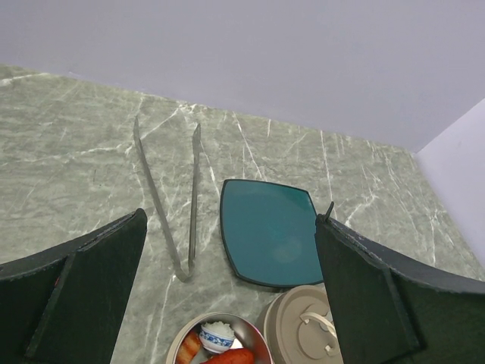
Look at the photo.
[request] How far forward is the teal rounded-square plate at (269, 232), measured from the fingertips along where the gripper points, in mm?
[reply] Estimated 164 millimetres.
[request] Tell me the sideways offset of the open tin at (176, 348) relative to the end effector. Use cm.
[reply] Roughly 5.8 centimetres left.
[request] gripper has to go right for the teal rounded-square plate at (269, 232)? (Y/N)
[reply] Y
